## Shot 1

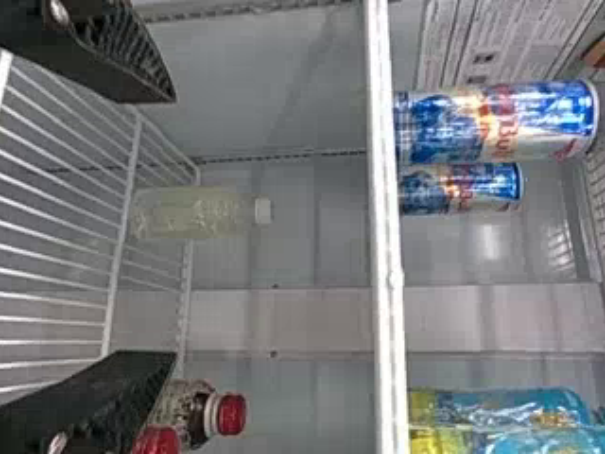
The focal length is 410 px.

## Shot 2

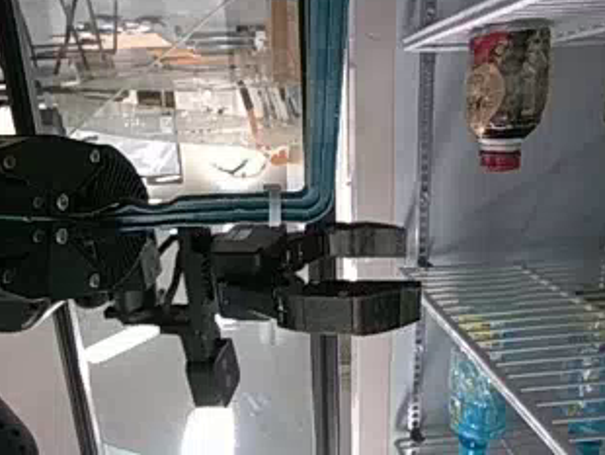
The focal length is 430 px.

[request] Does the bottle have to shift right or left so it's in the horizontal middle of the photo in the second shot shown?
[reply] Left
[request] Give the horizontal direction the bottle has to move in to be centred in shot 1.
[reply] Right
